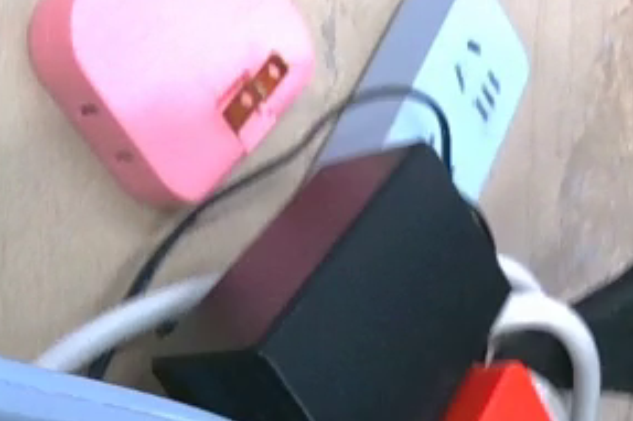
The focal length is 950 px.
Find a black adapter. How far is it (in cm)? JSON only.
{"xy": [329, 342], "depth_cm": 16.8}
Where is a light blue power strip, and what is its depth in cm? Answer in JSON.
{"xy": [451, 54], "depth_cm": 28.3}
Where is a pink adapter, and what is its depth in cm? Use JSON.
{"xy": [166, 34], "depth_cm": 21.2}
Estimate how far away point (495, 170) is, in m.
0.352
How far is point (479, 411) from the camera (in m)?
0.188
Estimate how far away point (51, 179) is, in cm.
20.8
